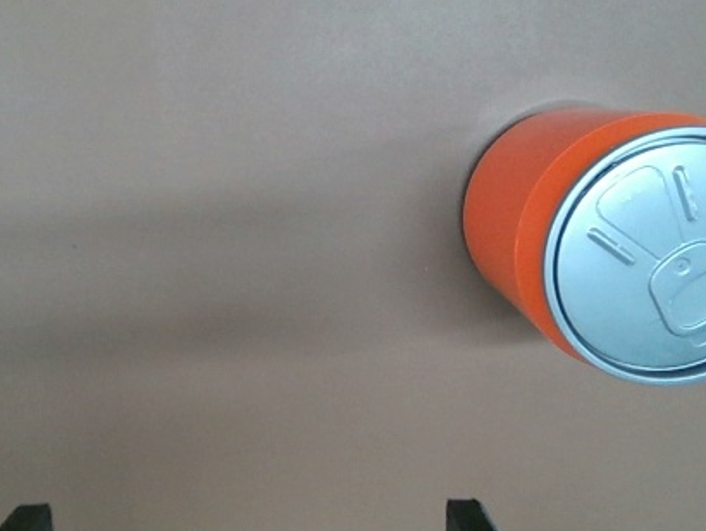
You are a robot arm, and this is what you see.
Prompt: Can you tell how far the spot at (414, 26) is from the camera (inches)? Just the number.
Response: 22.7

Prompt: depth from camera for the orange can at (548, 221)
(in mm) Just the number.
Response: 427

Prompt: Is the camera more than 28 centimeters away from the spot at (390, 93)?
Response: yep

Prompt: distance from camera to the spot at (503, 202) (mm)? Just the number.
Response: 501

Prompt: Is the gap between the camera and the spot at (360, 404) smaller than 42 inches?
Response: yep

